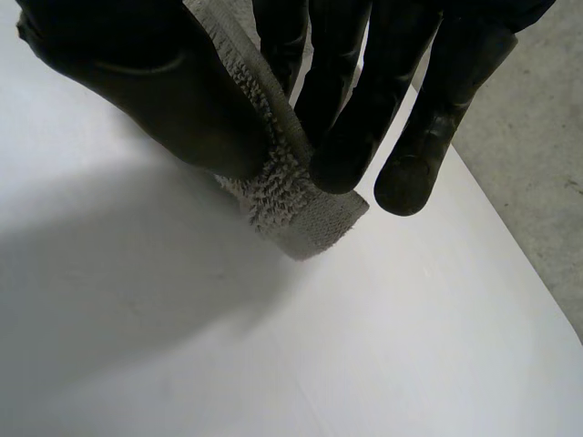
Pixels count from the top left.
**Question:** Hey, which is nearer the camera, pixel (537, 177) or pixel (168, 209)?
**Answer:** Pixel (168, 209).

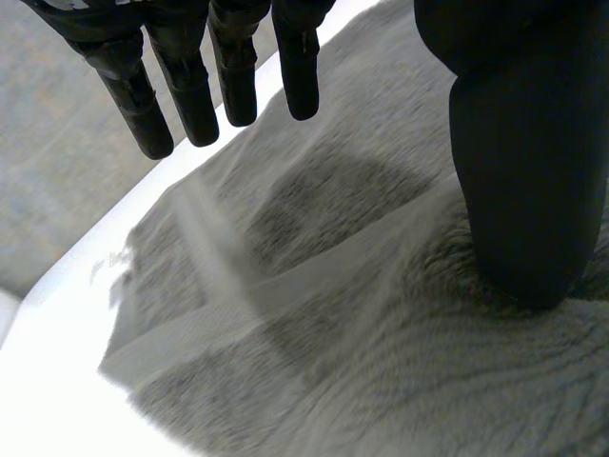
**Question:** Hey, which is nearer the camera, pixel (27, 402) or pixel (48, 56)?
**Answer:** Pixel (27, 402).

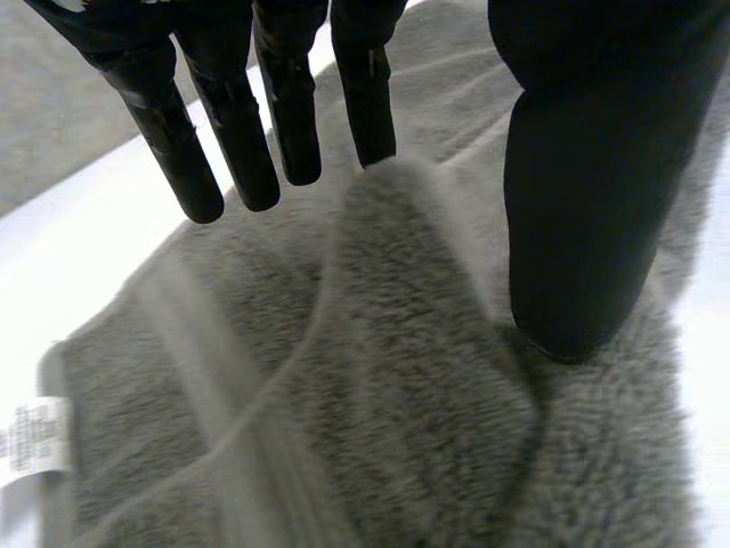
**Question:** Hey, which is nearer the camera, pixel (124, 127) or pixel (9, 283)?
**Answer:** Pixel (9, 283).

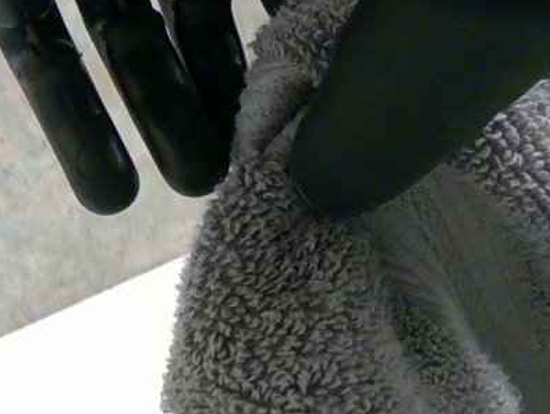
**Question:** Hey, which is nearer the camera, pixel (95, 399) or pixel (110, 331)?
**Answer:** Pixel (95, 399).

